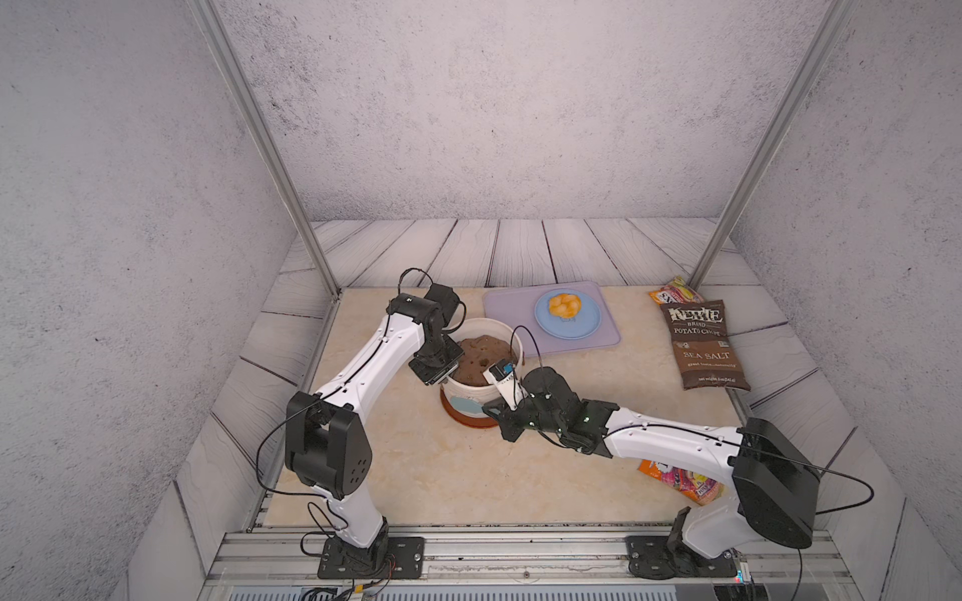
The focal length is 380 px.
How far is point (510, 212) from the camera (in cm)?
105.9
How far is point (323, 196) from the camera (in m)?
1.020
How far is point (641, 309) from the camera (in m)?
1.175
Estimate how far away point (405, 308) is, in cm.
61.1
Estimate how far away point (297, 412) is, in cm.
46.2
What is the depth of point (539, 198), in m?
1.030
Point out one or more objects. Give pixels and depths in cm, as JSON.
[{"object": "orange snack packet", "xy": [676, 292], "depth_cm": 117.3}, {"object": "blue plate", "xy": [563, 313], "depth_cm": 113.2}, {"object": "brown Kettle chips bag", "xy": [705, 359], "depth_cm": 102.8}, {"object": "aluminium base rail", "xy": [456, 555], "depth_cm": 76.0}, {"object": "knotted bread roll", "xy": [563, 305], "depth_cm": 113.8}]
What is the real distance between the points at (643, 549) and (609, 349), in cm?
49.9
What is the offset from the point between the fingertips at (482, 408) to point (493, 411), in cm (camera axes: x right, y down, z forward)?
2.2, 0.4, -1.1
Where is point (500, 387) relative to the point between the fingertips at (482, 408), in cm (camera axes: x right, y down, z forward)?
3.6, -6.1, -8.2
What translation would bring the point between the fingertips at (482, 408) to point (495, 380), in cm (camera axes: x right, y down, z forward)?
2.6, -7.4, -8.2
